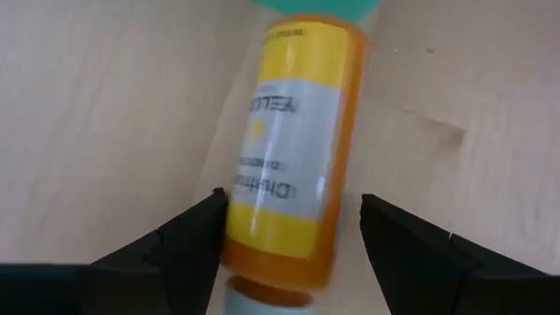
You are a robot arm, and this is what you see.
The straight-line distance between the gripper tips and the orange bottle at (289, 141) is 35 mm.
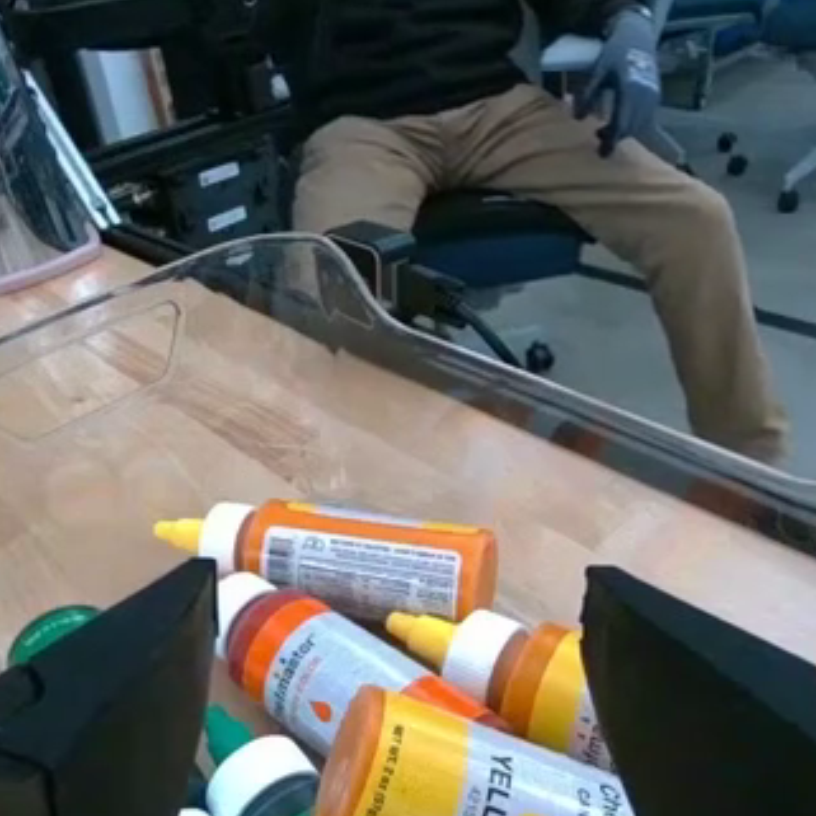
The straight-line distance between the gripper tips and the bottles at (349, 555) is 160 mm.
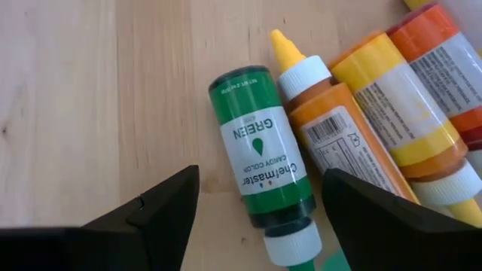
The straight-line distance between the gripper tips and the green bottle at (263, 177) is 6 mm.
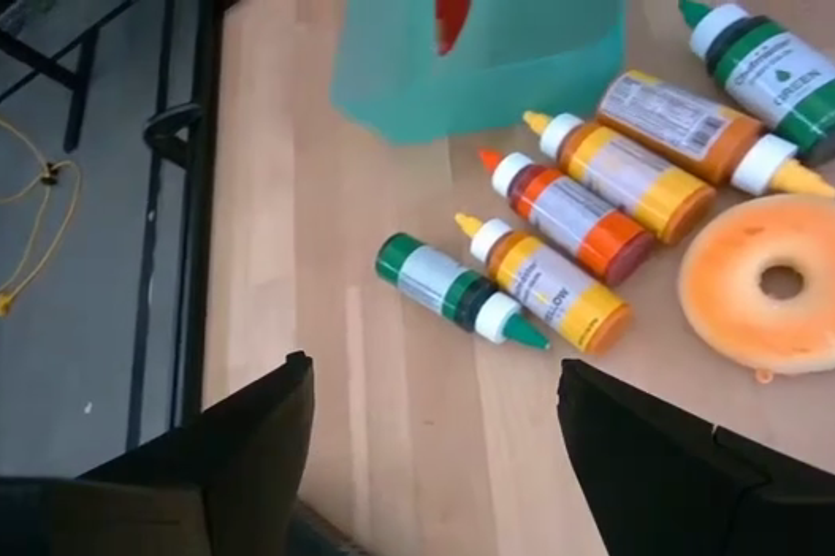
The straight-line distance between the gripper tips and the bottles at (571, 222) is 203 mm.
